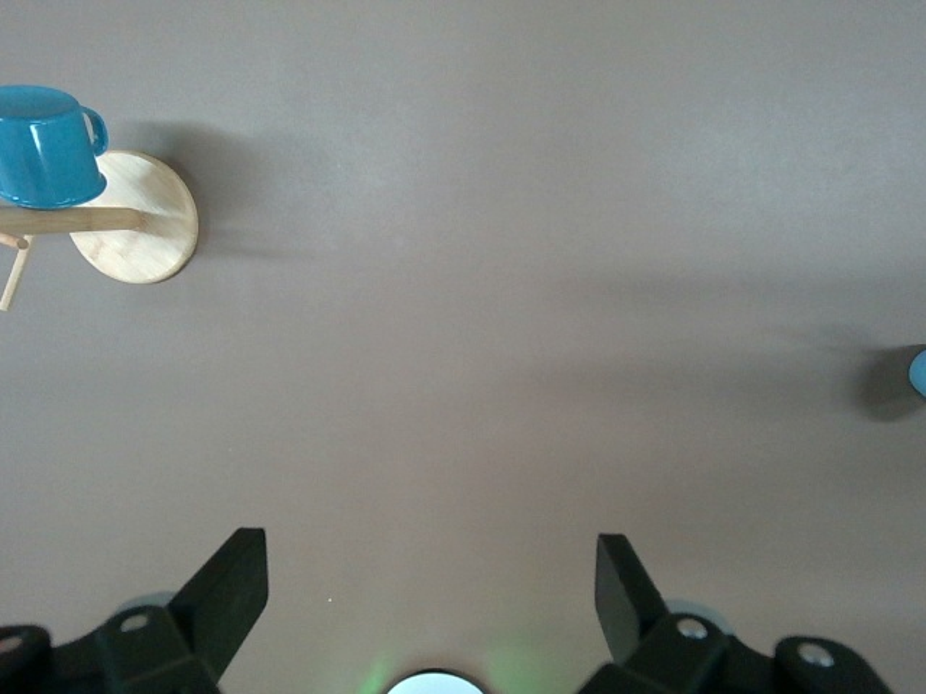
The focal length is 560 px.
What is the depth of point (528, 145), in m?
0.542
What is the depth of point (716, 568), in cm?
65.2
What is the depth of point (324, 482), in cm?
63.2
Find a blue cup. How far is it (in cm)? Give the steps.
Position in the image: (52, 138)
Opposite edges: (54, 90), (54, 208)
Span in pixels = 208 - 90 = 118 px
Actual span ≈ 8.9 cm
Depth = focal length × actual span / span in pixels = 560 × 8.9 / 118 = 42.2 cm
